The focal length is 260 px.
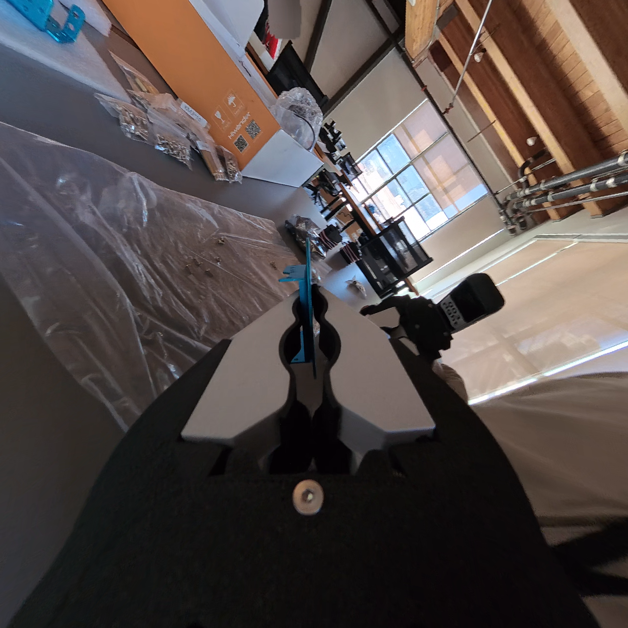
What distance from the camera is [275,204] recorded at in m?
0.452

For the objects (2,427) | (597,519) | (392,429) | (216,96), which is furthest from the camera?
(216,96)

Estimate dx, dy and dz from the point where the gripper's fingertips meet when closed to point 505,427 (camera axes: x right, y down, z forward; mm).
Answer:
(165, 112, 74)

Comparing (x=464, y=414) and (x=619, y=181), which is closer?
(x=464, y=414)

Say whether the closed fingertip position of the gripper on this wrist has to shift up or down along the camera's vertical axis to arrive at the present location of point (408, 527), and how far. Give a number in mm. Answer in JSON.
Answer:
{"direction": "down", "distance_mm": 52}

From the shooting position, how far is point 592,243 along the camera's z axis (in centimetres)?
329.7

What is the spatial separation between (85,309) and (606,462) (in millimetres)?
312

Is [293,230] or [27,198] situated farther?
[293,230]

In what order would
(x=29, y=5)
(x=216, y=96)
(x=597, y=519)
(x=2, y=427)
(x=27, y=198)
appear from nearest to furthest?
1. (x=2, y=427)
2. (x=27, y=198)
3. (x=597, y=519)
4. (x=29, y=5)
5. (x=216, y=96)

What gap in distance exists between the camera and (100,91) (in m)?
0.228

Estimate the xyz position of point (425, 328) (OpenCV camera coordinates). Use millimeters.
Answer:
(138, 18, 325)

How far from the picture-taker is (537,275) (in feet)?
11.407

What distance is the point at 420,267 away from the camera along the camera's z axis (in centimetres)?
217.3

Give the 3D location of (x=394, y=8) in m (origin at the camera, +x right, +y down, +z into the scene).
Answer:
(1.495, -5.679, 4.906)

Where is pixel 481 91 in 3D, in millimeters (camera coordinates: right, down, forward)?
(2761, -3679, 4349)

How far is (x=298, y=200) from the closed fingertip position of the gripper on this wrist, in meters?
0.499

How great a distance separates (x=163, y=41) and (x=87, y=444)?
1.540 feet

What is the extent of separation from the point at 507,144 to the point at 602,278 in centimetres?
329.5

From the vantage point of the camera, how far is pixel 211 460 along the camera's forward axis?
0.059 meters

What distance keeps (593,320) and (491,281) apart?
289.4cm

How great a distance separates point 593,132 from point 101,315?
5.414 metres

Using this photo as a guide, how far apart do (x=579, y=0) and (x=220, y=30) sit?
388.8 centimetres

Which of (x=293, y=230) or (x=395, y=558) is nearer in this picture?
(x=395, y=558)

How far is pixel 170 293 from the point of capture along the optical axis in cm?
17.0

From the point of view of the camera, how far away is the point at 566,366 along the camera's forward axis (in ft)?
6.479

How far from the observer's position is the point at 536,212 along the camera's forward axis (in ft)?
16.367

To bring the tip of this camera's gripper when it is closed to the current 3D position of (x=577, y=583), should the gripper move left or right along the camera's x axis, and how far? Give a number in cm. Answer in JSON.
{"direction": "right", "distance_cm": 13.8}
